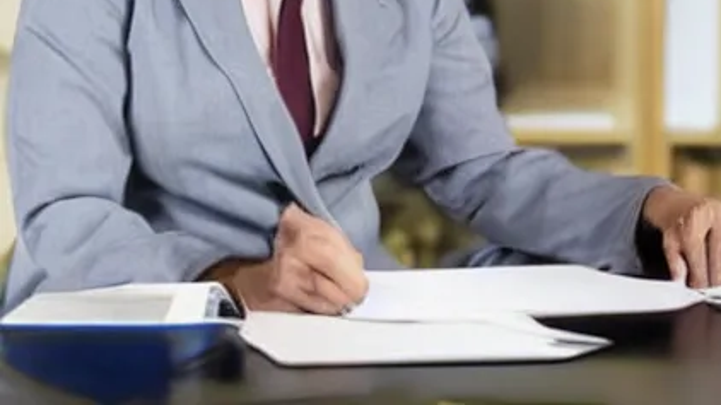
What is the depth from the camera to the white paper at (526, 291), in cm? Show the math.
Edge pixels: (354, 307), (703, 296)
Physical span across the view ≈ 23.7 cm
Apparent span = √((703 - 354)² + (307 - 296)²) = 349 px
Focal length ≈ 3160 px
Depth = focal length · physical span / apparent span = 3160 · 23.7 / 349 = 214.6 cm
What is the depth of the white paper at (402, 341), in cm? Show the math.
Edge pixels: (241, 337), (609, 344)
Physical span across the view ≈ 22.1 cm
Apparent span = √((609 - 241)² + (344 - 337)²) = 368 px
Depth = focal length · physical span / apparent span = 3160 · 22.1 / 368 = 189.8 cm
